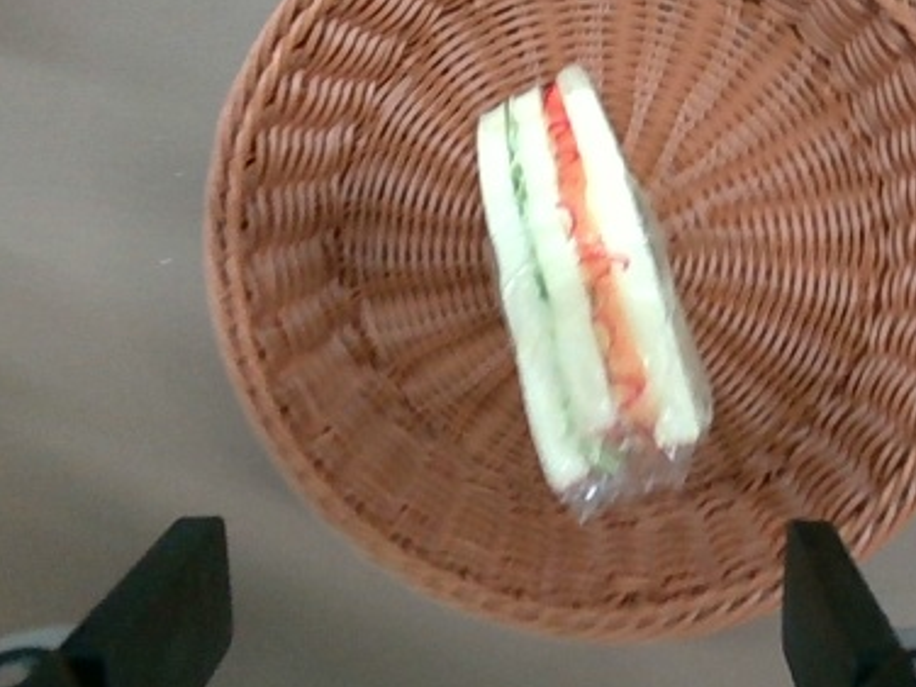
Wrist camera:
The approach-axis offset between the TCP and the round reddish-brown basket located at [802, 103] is 21.4 centimetres.
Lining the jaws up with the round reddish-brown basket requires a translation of 9.8 centimetres to the right and 6.7 centimetres up.
